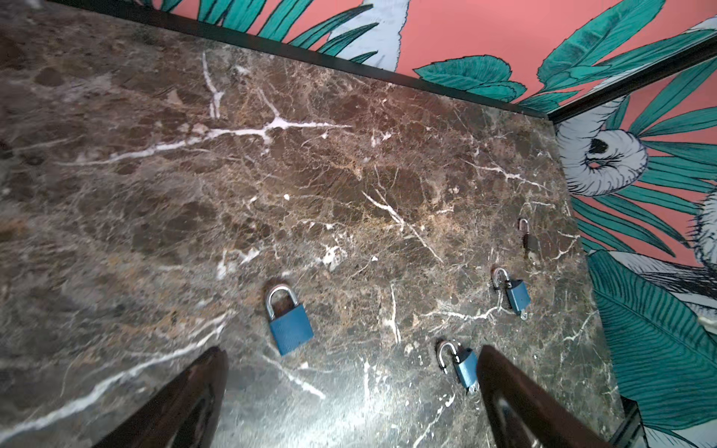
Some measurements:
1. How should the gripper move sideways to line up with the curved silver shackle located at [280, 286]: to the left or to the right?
left
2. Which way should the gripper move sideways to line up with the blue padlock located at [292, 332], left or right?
left
